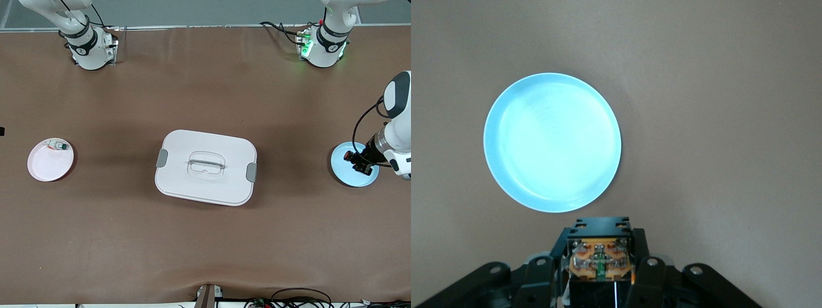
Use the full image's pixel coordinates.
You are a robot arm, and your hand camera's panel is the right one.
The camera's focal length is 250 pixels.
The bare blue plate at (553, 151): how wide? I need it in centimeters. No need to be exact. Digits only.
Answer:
19
